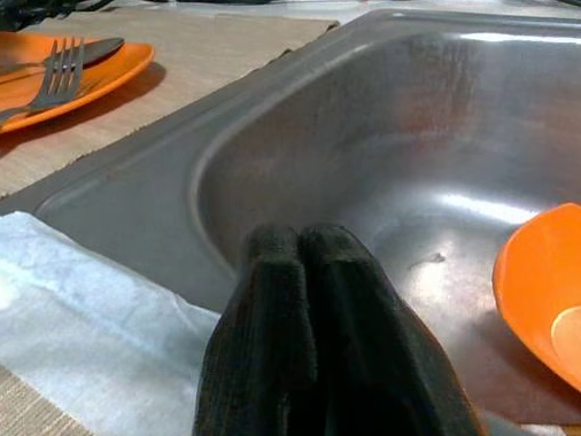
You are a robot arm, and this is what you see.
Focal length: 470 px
How far is the spot at (85, 218) from where the picture was taken? No need to be exact. Don't use digits.
=> Sixteen centimetres.
Work out which of the spot at (503, 1) and the spot at (68, 83) is closer to the camera.
=> The spot at (68, 83).
what is distance between the spot at (85, 218) and the spot at (503, 1)
No need to be exact. Don't use digits.
=> Forty-five centimetres.
The spot at (126, 6) — depth? No need to be exact. Don't use digits.
=> Fifty-five centimetres.
